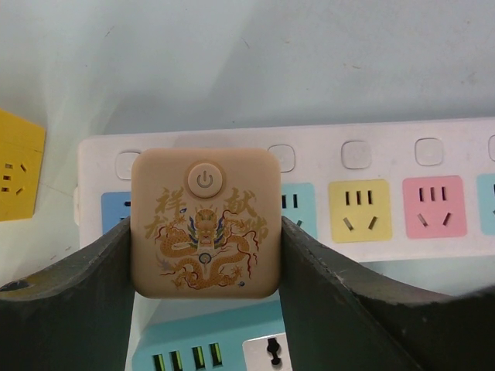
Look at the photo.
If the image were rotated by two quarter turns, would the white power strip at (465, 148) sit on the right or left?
left
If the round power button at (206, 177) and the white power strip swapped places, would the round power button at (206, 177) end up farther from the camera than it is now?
yes
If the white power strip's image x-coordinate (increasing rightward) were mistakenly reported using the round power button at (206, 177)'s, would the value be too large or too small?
too small
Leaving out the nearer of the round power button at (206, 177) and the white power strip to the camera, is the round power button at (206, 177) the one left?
no
